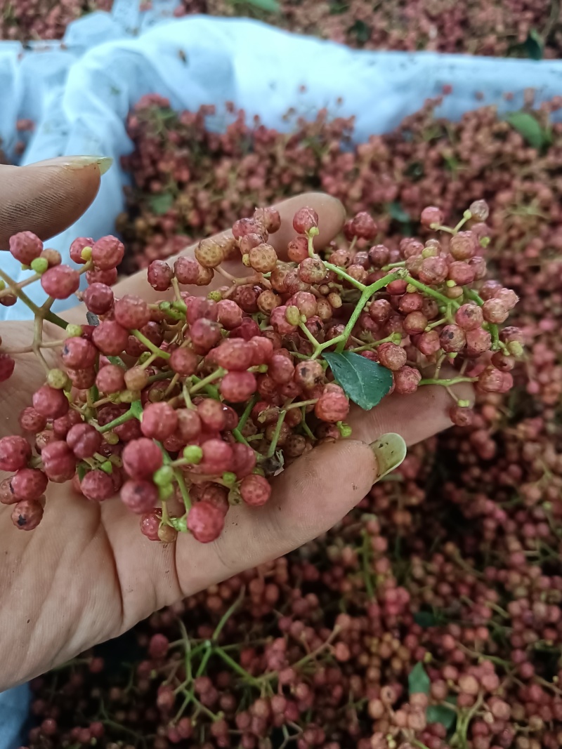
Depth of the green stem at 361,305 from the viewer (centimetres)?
Looks like 17.5 centimetres.
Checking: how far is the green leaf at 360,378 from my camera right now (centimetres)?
Roughly 17.4 centimetres from the viewpoint.
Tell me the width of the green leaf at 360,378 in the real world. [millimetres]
Around 8 millimetres, I'd say.
